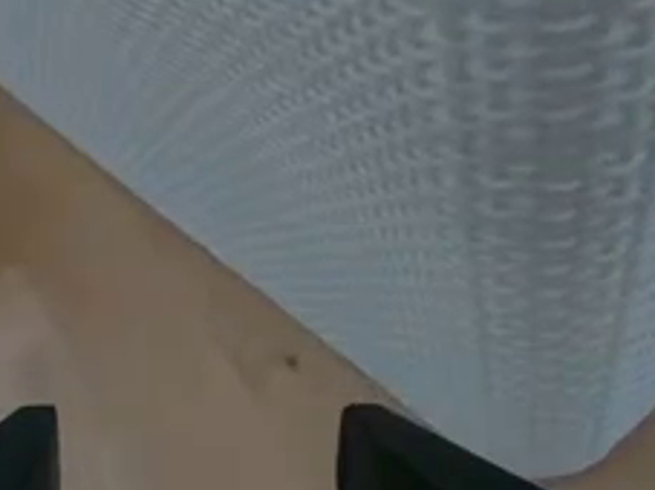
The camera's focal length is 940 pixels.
> Distance of the point at (151, 387) from the lens?
28.8 cm
> What's the distance to the point at (1, 355) from the camera position?
30.4 cm
> Please report the distance between the lens and the point at (362, 425).
10.2 cm
> Let me check the distance from the point at (1, 355) to the point at (105, 177).
8.2 cm
> What depth would a depth sensor at the camera report for the point at (76, 338)?
30.3 cm
> Distance from camera: which is greater, the point at (99, 425) or the point at (105, 177)?
The point at (105, 177)
